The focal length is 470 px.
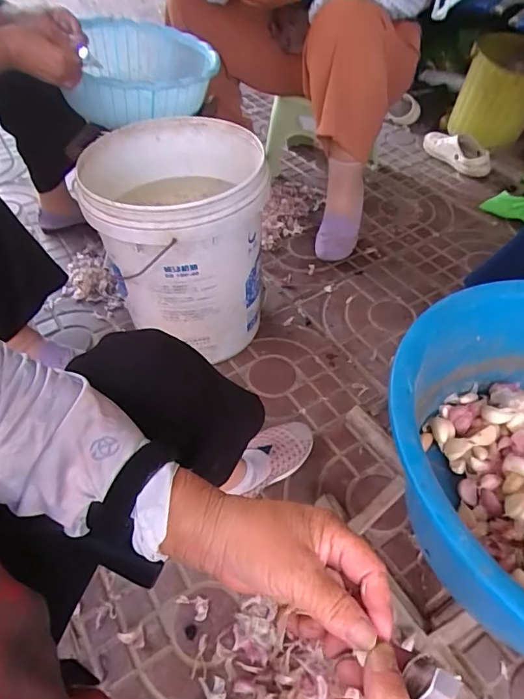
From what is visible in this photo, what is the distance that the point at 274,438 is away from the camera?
0.766 m

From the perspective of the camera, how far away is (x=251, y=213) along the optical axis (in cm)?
71.9

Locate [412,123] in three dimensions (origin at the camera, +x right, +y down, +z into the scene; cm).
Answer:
(47.0, -70.6, 147.6)

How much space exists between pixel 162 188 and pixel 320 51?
37.9 cm

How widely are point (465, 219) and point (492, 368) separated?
0.832 metres

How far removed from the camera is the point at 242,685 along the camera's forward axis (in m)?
0.595

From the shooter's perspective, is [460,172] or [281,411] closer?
[281,411]

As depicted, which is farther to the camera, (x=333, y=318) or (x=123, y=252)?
(x=333, y=318)

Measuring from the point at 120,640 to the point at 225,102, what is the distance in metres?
1.128

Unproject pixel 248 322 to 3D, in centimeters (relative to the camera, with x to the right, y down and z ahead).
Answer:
(-2.6, -5.2, 91.9)

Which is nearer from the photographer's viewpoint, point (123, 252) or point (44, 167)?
point (123, 252)

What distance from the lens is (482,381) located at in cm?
50.9

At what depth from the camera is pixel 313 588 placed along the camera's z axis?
0.849 ft

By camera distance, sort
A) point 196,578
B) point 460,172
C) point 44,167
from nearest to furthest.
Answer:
1. point 196,578
2. point 44,167
3. point 460,172

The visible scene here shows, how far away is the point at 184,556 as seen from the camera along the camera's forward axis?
0.976 feet

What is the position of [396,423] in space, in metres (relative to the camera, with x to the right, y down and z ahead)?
(0.097, 0.053, 0.341)

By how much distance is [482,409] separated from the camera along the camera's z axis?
0.483 metres

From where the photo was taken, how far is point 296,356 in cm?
94.7

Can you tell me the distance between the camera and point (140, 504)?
28.6cm

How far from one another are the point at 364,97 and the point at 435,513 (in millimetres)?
829

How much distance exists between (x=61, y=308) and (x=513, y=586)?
98.2 centimetres

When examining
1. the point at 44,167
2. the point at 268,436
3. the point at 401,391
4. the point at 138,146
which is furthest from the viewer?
the point at 44,167

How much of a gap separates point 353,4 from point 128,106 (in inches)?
16.62
